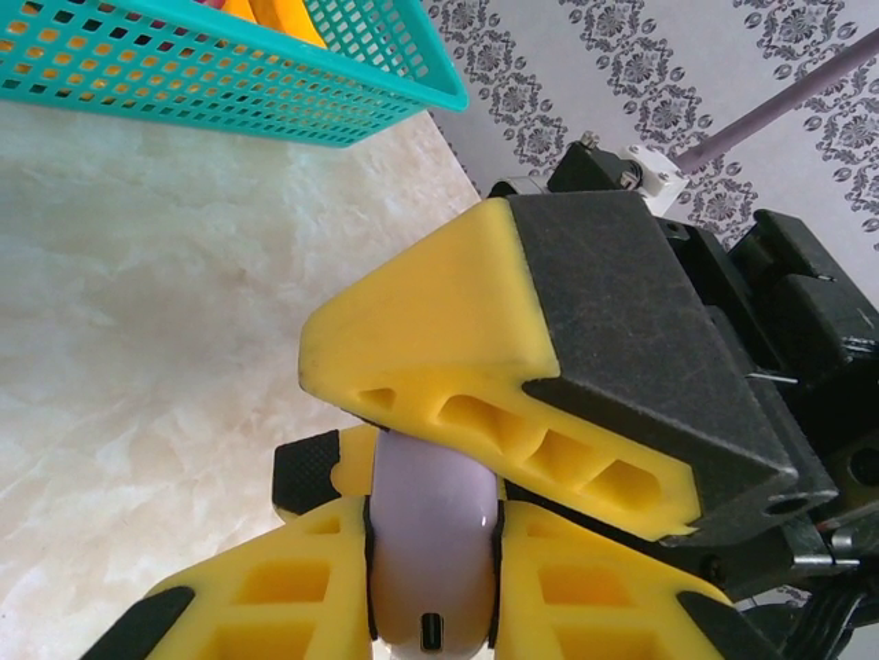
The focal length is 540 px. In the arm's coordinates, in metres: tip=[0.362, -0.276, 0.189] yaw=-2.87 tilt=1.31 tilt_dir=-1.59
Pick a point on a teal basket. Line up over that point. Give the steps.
Teal basket: pixel (184, 62)
Spot straight below the gripper: (434, 531)
Error right in the picture ≈ -0.074 m
Error up in the picture ≈ 0.231 m
Picture right, in the arm's axes = (cos(yaw), sin(yaw)) = (cos(-2.87), sin(-2.87)) = (-0.963, -0.268)
Picture up, in the arm's axes = (-sin(yaw), cos(yaw)) = (0.268, -0.963)
Move = error right × picture right + error up × picture up = -0.074 × (-0.963, -0.268) + 0.231 × (0.268, -0.963) = (0.133, -0.203) m
Target = tip + move = (0.362, -0.276) + (0.133, -0.203) = (0.495, -0.479) m
Distance to move = √(0.133² + (-0.203)²) = 0.243 m
Lined up to begin with (within 0.02 m)? 0.243 ≥ 0.02, so no
